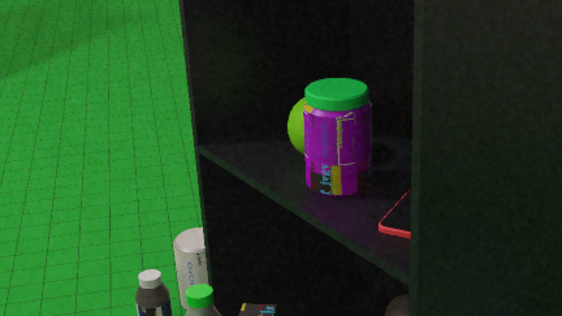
[INFO] depth reading for the spot at 375,64: 1.18m
[INFO] estimated depth of the spot at 119,260: 1.46m
[INFO] direct distance the spot at 375,64–the spot at 260,208: 0.25m
[INFO] depth reading for the spot at 351,302: 1.29m
